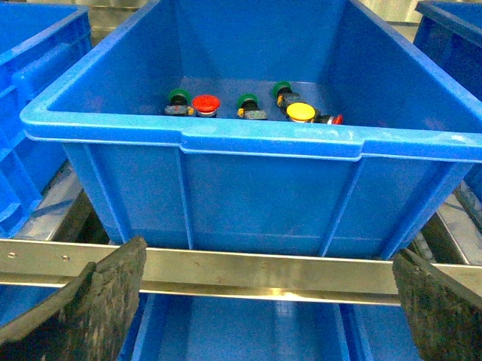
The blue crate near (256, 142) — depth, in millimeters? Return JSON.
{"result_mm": 191}
